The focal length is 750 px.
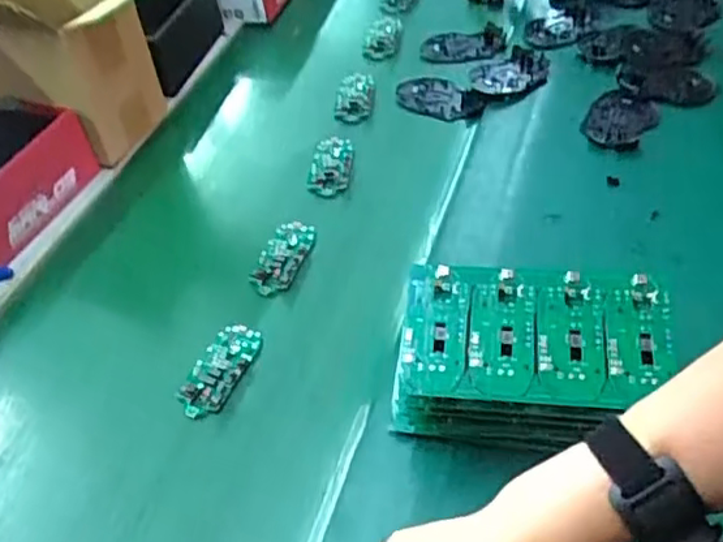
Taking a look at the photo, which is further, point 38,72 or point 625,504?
point 38,72

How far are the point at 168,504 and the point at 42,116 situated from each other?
44.4 centimetres

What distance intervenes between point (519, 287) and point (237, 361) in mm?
256

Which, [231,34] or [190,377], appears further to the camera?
[231,34]

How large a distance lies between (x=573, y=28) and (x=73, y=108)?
24.46 inches

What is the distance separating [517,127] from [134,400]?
50.1 cm

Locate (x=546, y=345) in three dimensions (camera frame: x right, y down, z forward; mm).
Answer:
(131, 53, 527)

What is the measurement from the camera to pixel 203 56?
0.96 meters

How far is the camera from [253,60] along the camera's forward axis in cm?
102.0

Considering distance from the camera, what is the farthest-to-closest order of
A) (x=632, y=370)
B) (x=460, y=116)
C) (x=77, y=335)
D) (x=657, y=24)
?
(x=657, y=24) > (x=460, y=116) > (x=77, y=335) > (x=632, y=370)

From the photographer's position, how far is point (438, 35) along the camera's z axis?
3.152ft

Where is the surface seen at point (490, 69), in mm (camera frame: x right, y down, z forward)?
(157, -244, 905)

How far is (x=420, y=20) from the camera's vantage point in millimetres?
974

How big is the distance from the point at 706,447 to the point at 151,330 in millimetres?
517

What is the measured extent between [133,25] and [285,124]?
0.24 m

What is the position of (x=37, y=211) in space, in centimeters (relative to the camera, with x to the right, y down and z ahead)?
(-33.4, -6.1, 76.7)

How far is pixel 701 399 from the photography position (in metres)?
0.34

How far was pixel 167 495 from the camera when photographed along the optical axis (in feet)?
2.02

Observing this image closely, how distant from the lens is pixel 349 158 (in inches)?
32.84

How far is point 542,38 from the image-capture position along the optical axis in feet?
3.14

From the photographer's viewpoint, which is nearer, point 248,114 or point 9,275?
point 9,275

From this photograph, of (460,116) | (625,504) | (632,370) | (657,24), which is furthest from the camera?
(657,24)

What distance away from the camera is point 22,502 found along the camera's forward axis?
23.18 inches
